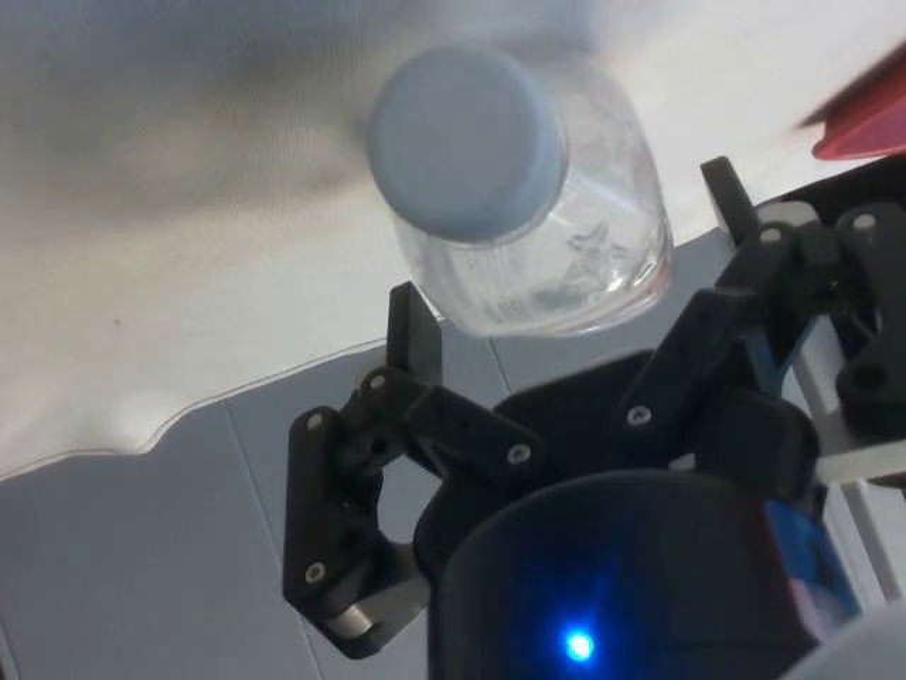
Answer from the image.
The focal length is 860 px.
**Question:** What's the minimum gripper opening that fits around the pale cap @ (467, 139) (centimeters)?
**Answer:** That'd be about 3.2 cm.

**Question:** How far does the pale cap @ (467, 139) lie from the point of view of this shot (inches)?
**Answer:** The camera is 5.6 in from the pale cap @ (467, 139).

